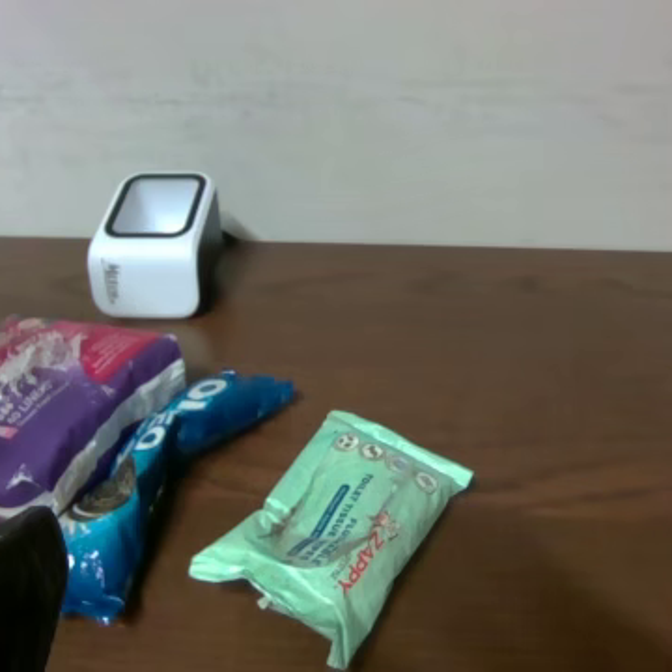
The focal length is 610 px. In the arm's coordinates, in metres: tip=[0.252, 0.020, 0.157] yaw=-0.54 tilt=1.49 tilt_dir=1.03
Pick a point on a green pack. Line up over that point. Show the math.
Green pack: at (320, 549)
Spot straight below the gripper: below the image
Gap right in the image ≈ -0.020 m
Gap up in the image ≈ 0.114 m
Image right, in the arm's axes = (cos(yaw), sin(yaw)) = (cos(-0.54), sin(-0.54)) = (0.858, -0.514)
Image up, in the arm's axes = (-sin(yaw), cos(yaw)) = (0.514, 0.858)
Move = gap right × image right + gap up × image up = -0.020 × (0.858, -0.514) + 0.114 × (0.514, 0.858) = (0.041, 0.108) m
Target = tip + move = (0.252, 0.020) + (0.041, 0.108) = (0.293, 0.128) m
Length of the move = √(0.041² + 0.108²) = 0.116 m
Lined up before the move (within 0.02 m)? 0.116 ≥ 0.02, so no
